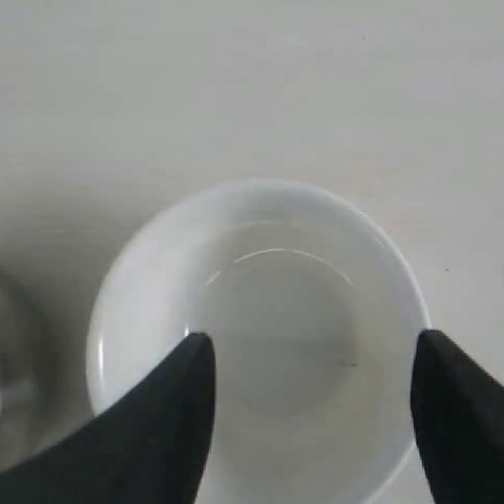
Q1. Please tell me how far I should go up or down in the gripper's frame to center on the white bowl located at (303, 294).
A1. down by 1.5 inches

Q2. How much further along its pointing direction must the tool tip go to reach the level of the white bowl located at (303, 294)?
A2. 4.4 inches

